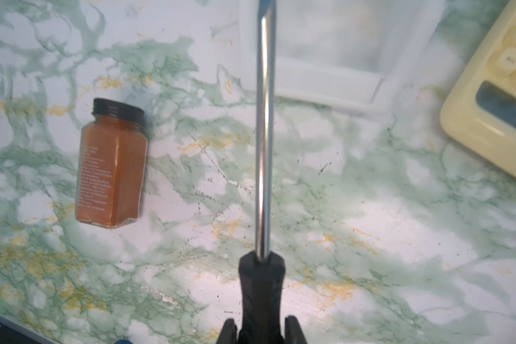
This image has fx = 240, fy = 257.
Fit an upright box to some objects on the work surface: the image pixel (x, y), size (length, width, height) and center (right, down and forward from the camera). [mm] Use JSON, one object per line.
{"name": "orange spice bottle", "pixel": [113, 146], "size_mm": [102, 45, 45], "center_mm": [-134, -5, 229]}

